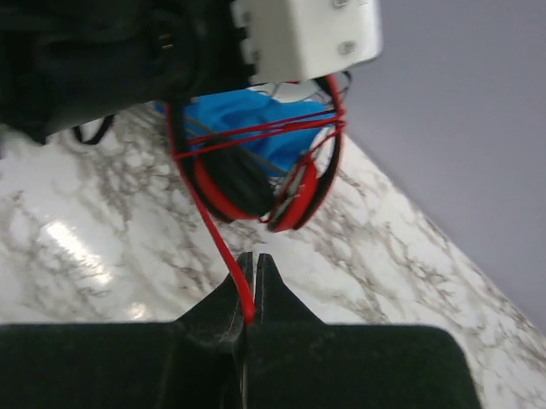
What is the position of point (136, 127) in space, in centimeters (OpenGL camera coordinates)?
(-20.7, 11.6, -53.3)

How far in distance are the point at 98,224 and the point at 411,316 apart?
1.630 feet

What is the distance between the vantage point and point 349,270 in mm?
571

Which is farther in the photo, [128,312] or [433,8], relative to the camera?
[433,8]

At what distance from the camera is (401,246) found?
0.629m

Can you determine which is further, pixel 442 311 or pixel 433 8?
pixel 442 311

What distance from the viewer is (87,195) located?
18.49 inches

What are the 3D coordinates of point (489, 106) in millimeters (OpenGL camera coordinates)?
(306, 139, -501)

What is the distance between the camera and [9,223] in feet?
1.392

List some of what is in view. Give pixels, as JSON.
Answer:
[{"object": "thin red cable", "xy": [214, 237]}]

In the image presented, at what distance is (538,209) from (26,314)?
713 millimetres

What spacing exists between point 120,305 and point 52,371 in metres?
0.446

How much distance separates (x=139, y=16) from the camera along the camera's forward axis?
13.7 centimetres

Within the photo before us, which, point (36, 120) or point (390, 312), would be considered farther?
point (390, 312)

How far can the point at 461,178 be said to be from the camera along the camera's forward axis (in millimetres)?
595

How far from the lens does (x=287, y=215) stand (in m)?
0.332

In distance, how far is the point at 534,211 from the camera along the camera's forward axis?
0.548 meters

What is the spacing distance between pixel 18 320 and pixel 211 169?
291mm
